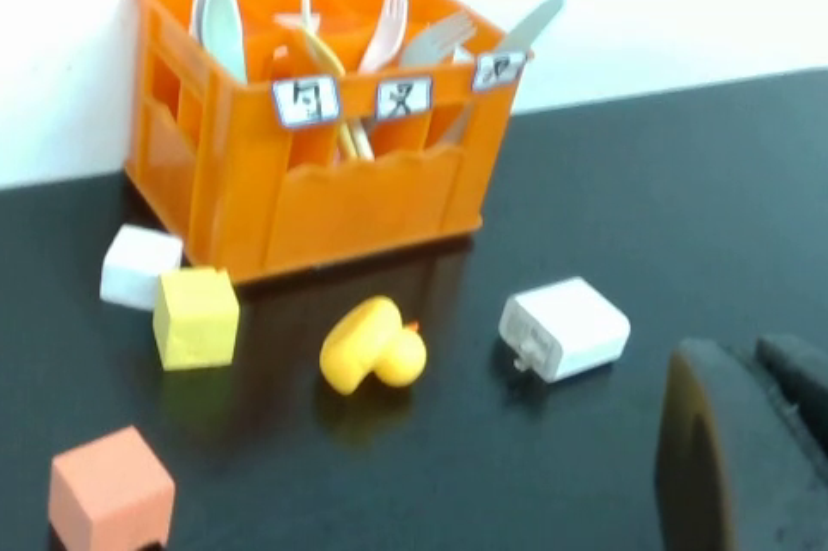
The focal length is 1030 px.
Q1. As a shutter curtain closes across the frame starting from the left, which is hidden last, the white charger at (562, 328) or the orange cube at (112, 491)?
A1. the white charger

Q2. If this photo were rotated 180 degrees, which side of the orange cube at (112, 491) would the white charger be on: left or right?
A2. left

